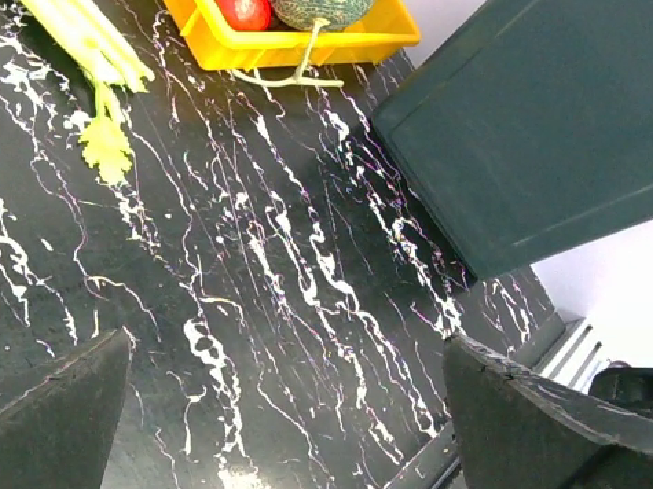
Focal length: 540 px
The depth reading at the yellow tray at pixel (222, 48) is 50.1cm.
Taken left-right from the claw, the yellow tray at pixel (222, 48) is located 6.4cm left.
